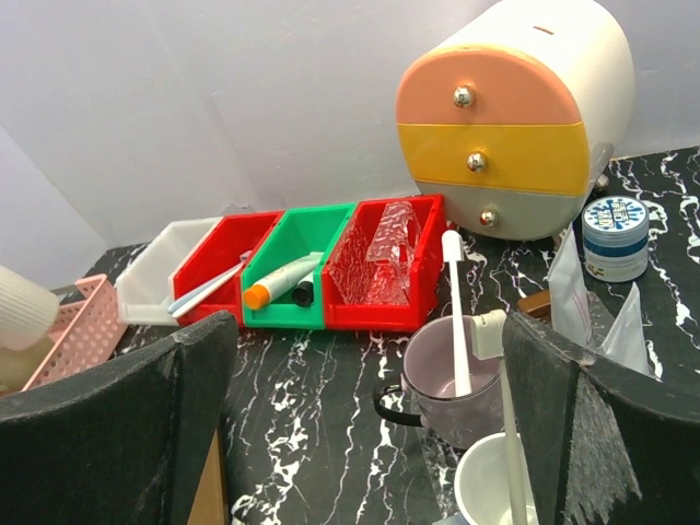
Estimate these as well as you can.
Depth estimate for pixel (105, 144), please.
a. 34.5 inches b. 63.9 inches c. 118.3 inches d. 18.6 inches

a. 34.5 inches

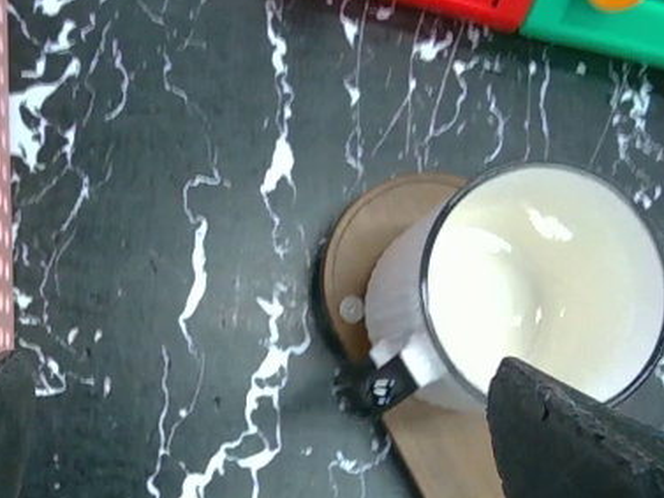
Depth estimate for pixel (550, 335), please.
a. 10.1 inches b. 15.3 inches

a. 10.1 inches

